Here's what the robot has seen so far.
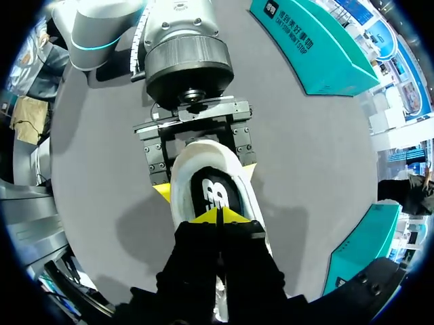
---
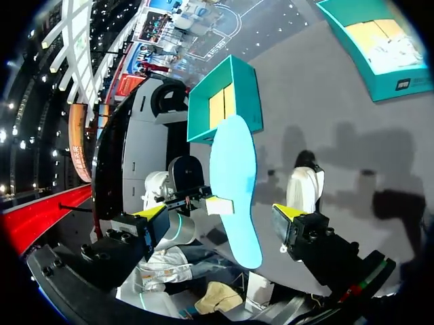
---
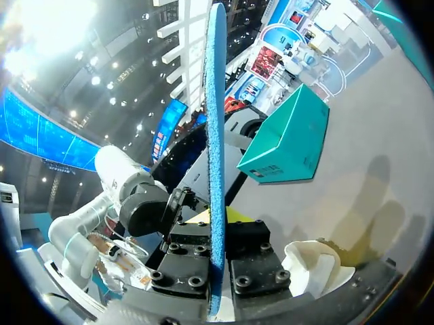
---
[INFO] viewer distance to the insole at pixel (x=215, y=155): 2.6 in
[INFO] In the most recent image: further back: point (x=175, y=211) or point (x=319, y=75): Point (x=319, y=75)
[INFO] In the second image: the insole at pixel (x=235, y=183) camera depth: 7.7 in
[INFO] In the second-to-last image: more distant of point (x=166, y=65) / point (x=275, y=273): Point (x=166, y=65)
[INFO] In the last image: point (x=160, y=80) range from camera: 219.0 in
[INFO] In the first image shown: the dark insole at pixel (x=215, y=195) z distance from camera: 6.2 in
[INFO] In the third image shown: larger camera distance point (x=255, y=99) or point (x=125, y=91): Point (x=255, y=99)
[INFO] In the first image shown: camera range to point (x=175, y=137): 8.0 in
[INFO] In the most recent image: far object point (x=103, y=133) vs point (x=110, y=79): Point (x=103, y=133)
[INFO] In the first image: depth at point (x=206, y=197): 6.2 in
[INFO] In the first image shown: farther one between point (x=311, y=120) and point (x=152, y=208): Point (x=311, y=120)
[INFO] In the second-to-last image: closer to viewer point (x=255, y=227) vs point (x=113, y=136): Point (x=255, y=227)
